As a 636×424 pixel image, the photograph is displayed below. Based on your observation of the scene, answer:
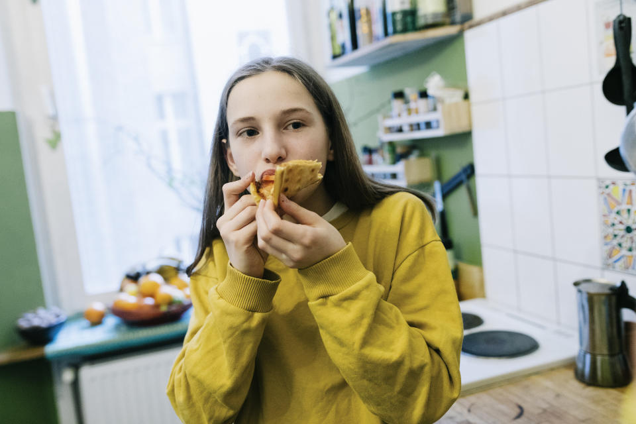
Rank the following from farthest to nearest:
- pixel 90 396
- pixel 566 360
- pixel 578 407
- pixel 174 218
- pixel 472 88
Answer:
pixel 174 218 → pixel 90 396 → pixel 472 88 → pixel 566 360 → pixel 578 407

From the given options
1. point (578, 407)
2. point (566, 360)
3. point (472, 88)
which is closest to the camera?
point (578, 407)

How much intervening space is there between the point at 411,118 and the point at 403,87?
27 centimetres

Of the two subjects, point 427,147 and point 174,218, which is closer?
point 427,147

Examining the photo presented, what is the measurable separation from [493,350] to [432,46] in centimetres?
111

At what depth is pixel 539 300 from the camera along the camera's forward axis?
1.59 meters

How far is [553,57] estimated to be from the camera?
4.61 ft

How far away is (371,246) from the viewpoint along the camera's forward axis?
96cm

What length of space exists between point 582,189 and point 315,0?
1783 millimetres

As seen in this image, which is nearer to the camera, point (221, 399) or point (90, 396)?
point (221, 399)

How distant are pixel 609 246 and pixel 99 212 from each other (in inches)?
81.2

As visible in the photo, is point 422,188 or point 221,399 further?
point 422,188

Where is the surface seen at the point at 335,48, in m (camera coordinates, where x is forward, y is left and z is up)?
(2.23, -0.08, 0.71)

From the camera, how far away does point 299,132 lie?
0.88m

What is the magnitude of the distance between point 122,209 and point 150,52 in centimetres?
75

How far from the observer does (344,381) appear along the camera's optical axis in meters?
0.90

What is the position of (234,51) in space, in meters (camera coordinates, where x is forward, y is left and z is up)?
(2.53, 0.41, 0.79)

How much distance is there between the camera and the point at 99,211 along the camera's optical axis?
2385 millimetres

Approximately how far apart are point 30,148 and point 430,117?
171cm

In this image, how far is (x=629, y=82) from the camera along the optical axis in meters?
1.11

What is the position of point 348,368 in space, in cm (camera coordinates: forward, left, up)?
(77, -5, -23)

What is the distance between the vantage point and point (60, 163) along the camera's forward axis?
2.28 m

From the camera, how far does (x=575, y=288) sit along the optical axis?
56.7 inches
